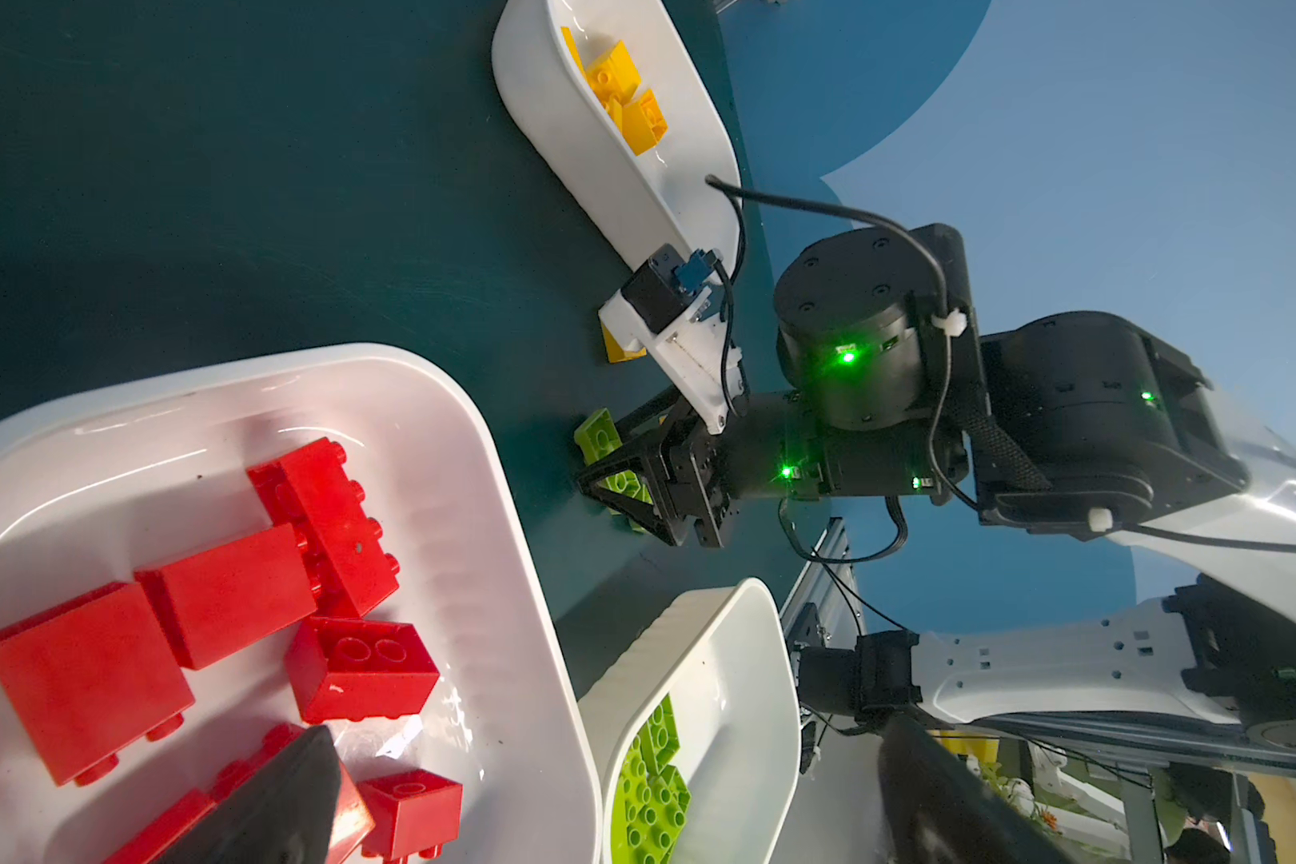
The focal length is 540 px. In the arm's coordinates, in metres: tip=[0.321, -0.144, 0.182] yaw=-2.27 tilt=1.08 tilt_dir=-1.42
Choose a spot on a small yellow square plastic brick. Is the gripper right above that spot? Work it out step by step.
Small yellow square plastic brick: at (644, 126)
Where the gripper would land: (248, 657)
Gap right in the picture ~ 0.205 m
Gap up in the picture ~ 0.339 m
Picture right, in the arm's axes = (cos(yaw), sin(yaw)) = (cos(-2.27), sin(-2.27)) = (-0.644, -0.765)
Picture up, in the arm's axes = (-sin(yaw), cos(yaw)) = (0.765, -0.644)
Move = gap right * picture right + gap up * picture up = 0.205 * (-0.644, -0.765) + 0.339 * (0.765, -0.644) = (0.127, -0.375) m
Target = tip + move = (0.321, -0.144) + (0.127, -0.375) = (0.448, -0.519) m
Length of the move = sqrt(0.127**2 + (-0.375)**2) = 0.396 m
Lined up (within 0.02 m)? 0.396 >= 0.02, so no
